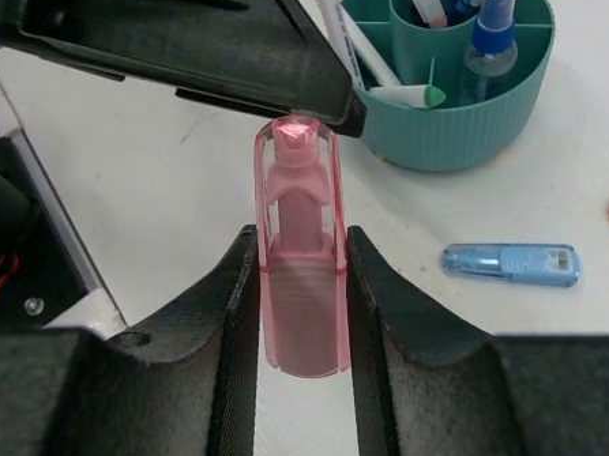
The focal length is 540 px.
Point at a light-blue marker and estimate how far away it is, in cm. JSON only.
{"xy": [511, 263], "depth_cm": 34.6}
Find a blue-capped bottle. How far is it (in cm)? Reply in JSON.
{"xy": [493, 34], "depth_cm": 29.7}
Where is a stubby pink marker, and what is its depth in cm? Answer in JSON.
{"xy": [303, 252], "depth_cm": 14.3}
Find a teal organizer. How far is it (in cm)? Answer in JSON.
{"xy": [463, 136], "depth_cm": 34.4}
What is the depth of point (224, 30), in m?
0.129
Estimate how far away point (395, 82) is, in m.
0.378
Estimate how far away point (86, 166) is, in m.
0.471
